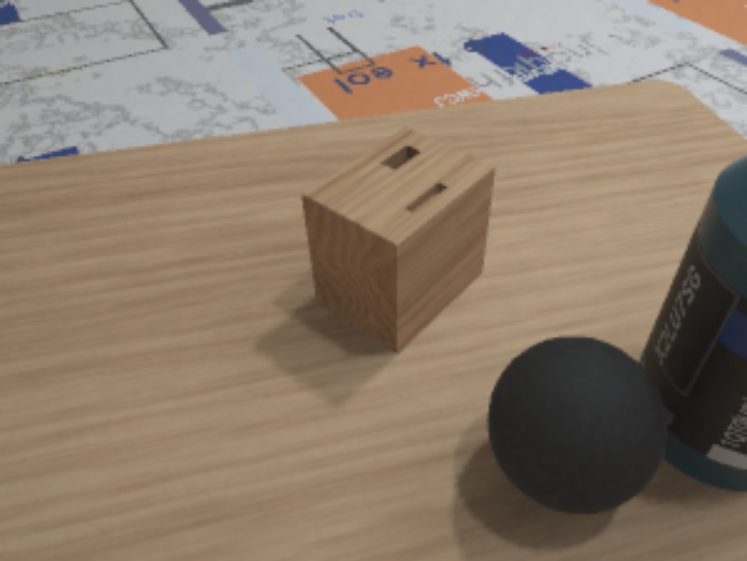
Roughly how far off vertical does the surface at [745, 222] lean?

35°

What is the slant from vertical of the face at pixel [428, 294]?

0°

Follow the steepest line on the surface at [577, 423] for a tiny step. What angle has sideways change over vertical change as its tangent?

55°

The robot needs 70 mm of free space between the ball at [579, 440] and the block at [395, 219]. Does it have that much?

No

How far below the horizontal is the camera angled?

44°

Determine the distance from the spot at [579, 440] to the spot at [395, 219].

100 mm

